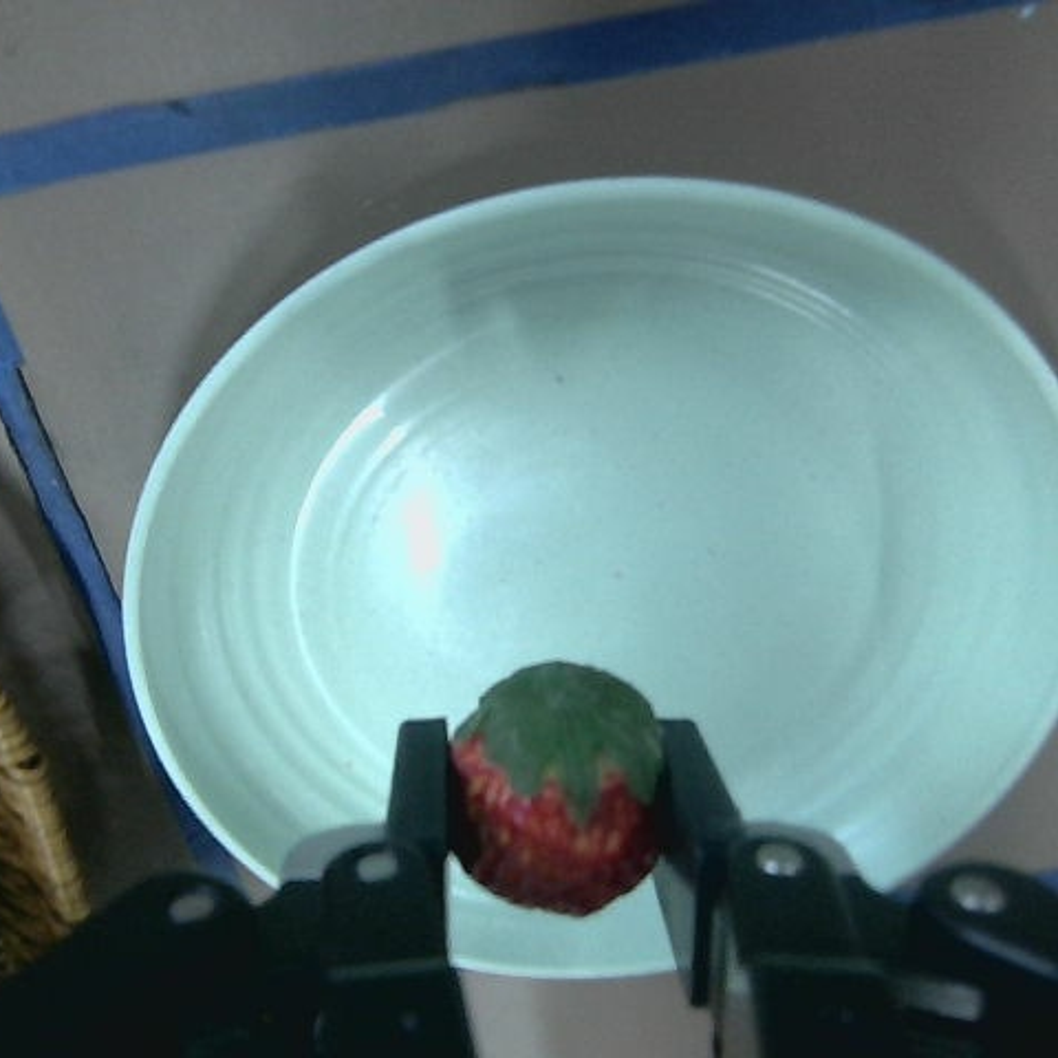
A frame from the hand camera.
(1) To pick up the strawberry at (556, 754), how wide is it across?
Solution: approx. 25 millimeters
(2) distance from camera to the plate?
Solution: approx. 205 millimeters
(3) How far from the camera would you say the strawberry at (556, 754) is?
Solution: approx. 133 millimeters
